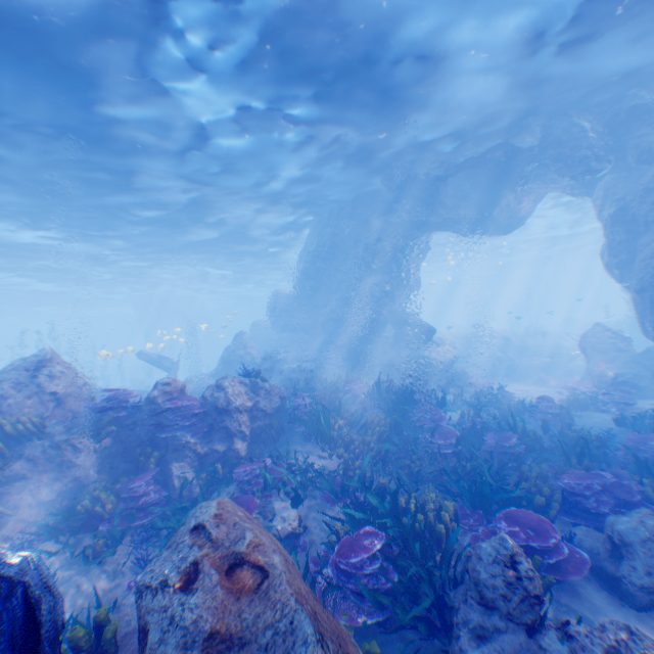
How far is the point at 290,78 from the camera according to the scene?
1062cm

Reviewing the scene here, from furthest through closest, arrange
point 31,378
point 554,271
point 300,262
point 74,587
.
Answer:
point 554,271, point 300,262, point 31,378, point 74,587

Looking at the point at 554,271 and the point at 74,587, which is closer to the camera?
the point at 74,587

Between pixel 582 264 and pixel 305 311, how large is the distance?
208 ft

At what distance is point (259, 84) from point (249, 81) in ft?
1.02

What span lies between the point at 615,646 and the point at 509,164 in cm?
1684

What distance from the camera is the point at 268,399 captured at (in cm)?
1022

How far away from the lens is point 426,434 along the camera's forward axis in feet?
32.4

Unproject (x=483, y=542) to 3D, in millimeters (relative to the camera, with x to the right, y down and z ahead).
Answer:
(2175, 2983, 4535)

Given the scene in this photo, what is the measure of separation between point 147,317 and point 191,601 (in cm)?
5663

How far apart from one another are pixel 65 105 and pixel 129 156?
3.18m

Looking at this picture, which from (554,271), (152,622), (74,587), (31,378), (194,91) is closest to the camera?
(152,622)

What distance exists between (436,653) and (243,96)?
1474cm

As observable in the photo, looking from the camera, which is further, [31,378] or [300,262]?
[300,262]

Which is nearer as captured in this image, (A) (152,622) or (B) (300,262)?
(A) (152,622)

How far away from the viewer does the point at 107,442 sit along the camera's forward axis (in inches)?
331

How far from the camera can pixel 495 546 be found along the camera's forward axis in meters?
4.41

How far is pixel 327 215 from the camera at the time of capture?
22250 mm

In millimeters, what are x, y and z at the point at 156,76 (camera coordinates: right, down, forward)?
(-5223, -7702, 10039)

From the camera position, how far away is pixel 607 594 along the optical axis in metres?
5.53

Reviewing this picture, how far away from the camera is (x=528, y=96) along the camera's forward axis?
12680mm

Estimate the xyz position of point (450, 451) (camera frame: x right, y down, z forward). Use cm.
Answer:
(351, 354, 932)

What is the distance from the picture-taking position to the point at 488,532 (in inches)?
245
